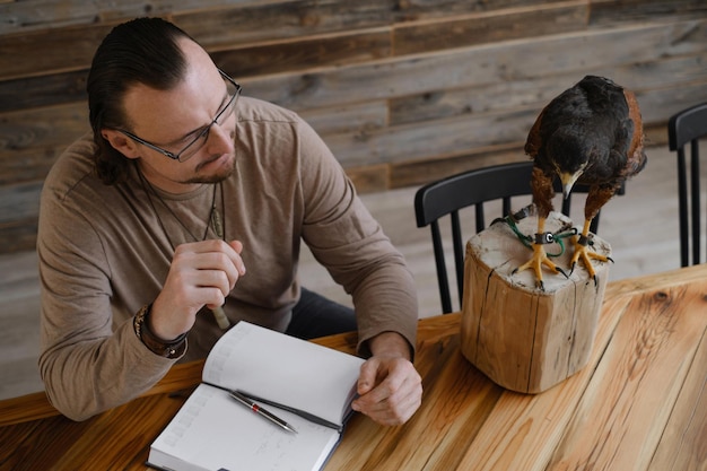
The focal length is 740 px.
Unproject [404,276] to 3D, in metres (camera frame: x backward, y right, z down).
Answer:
(-1.51, 0.11, 0.08)

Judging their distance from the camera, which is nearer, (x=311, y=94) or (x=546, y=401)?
(x=546, y=401)

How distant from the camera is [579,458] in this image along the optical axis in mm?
1168

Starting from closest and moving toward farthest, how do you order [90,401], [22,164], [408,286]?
[90,401] < [408,286] < [22,164]

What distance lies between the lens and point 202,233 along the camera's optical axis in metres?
1.50

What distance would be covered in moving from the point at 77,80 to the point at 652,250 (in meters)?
2.23

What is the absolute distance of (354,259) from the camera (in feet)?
5.12

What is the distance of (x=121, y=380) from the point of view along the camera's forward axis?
1.22 meters

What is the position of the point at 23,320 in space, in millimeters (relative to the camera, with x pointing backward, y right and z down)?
(-2658, -1190, 305)

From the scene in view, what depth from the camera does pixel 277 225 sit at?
1559 millimetres

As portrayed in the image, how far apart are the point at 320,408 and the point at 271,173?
1.71ft

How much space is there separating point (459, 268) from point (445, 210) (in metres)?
0.20

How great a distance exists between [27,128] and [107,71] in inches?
62.3

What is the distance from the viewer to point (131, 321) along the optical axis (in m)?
1.23

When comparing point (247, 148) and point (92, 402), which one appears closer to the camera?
point (92, 402)

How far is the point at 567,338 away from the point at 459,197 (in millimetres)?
469

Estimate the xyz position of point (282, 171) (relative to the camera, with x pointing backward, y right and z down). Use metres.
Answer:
(-1.51, -0.14, -0.13)

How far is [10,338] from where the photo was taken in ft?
8.50

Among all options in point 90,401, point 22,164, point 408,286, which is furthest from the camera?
point 22,164

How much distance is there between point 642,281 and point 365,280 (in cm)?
57

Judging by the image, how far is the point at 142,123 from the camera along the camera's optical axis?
1.27 metres

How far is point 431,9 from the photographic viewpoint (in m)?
2.77

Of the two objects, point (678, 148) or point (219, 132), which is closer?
point (219, 132)
